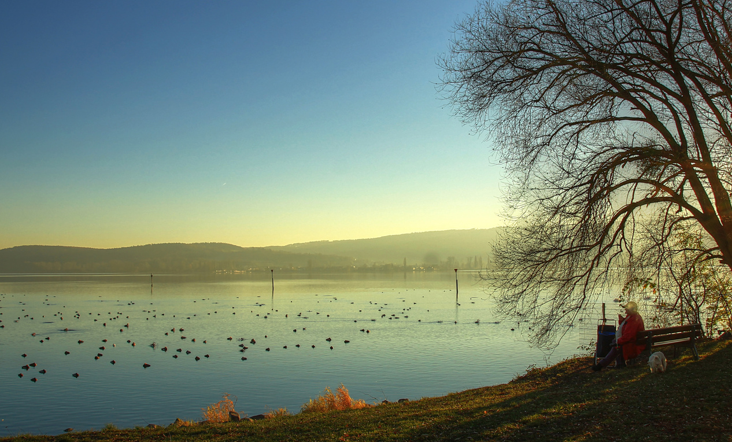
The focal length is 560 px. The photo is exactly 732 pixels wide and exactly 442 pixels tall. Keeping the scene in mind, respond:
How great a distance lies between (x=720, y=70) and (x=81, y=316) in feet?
181

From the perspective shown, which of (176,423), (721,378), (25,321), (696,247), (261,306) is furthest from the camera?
(261,306)

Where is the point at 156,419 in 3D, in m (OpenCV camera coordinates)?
(-6.13, 5.88, 17.40)

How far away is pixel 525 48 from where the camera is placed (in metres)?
15.5

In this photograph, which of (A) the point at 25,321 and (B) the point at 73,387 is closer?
(B) the point at 73,387

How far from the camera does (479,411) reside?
10350mm

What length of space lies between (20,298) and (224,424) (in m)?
83.1

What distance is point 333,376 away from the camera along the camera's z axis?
24184 mm

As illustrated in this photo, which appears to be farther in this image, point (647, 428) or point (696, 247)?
point (696, 247)

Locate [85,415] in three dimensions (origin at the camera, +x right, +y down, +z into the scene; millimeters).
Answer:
(-8533, 5954, 18233)

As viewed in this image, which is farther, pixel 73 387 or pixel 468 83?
pixel 73 387

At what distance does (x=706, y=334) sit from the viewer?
72.6 feet

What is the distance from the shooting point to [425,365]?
85.8ft

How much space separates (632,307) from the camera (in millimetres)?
13476

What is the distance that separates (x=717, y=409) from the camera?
818cm

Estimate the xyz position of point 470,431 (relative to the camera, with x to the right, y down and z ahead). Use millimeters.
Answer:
(1607, 3195, 8476)

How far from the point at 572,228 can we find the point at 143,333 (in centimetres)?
3419

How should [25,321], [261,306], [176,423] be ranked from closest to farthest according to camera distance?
1. [176,423]
2. [25,321]
3. [261,306]

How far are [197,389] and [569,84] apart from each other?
1737 cm

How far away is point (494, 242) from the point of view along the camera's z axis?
17.0 meters

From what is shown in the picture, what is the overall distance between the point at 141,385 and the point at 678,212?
20749 millimetres

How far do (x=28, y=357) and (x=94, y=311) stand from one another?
30.8m

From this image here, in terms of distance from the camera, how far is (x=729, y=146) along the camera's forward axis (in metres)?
14.3
